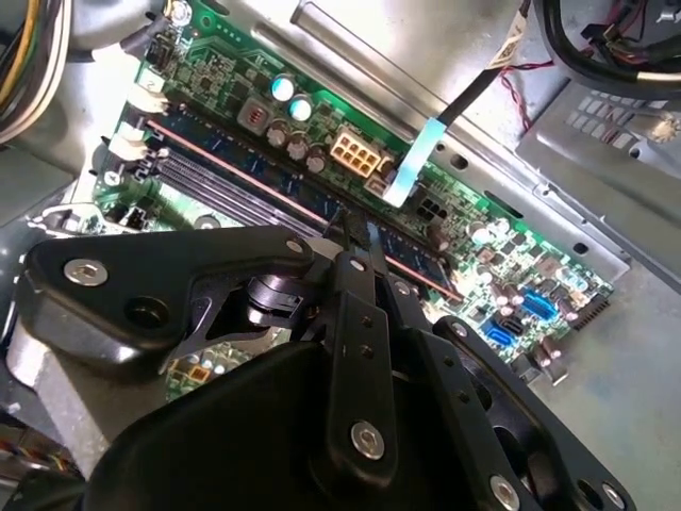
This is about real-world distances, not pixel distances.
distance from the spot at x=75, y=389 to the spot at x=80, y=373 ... 0.003 metres
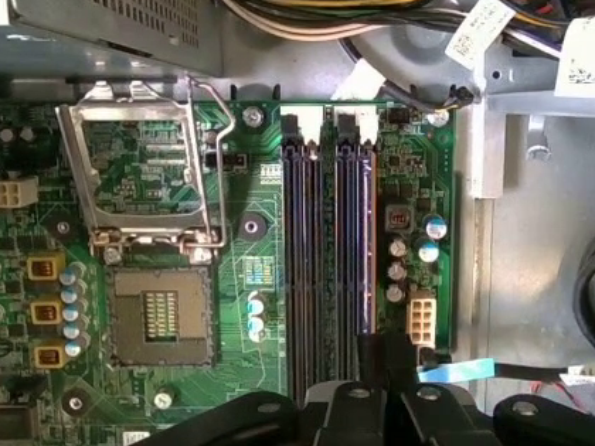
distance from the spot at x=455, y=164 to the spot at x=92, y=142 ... 0.144 metres
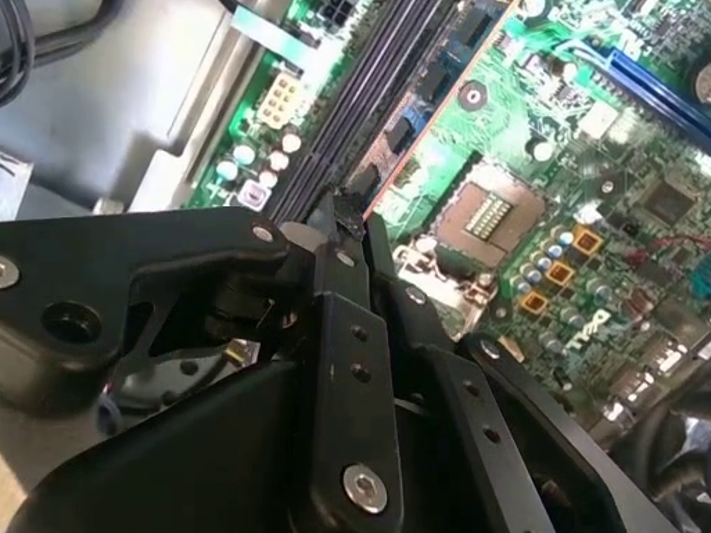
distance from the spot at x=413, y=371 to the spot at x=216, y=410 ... 0.041 metres
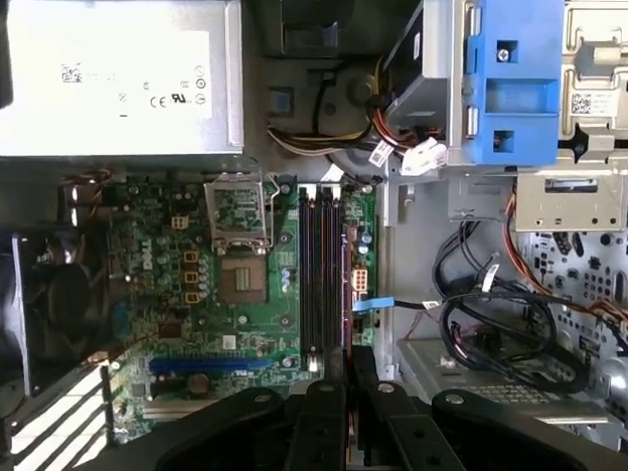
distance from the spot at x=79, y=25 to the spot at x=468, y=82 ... 0.198 metres
